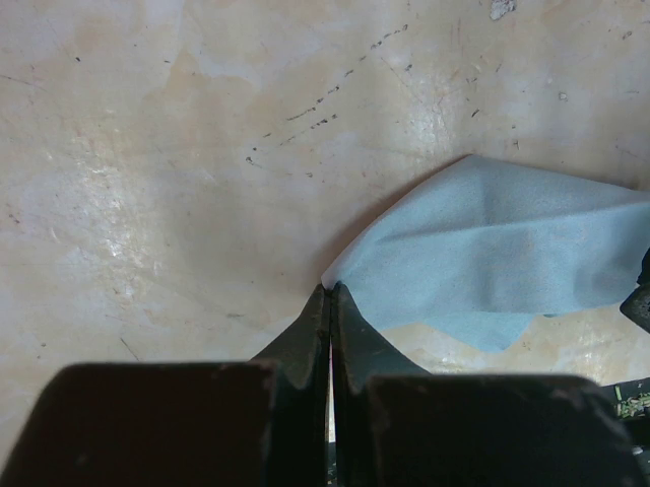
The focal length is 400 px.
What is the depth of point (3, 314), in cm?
14.0
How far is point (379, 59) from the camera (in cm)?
13.0
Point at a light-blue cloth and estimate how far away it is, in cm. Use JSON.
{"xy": [495, 244], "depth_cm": 14.7}
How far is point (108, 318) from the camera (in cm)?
14.5
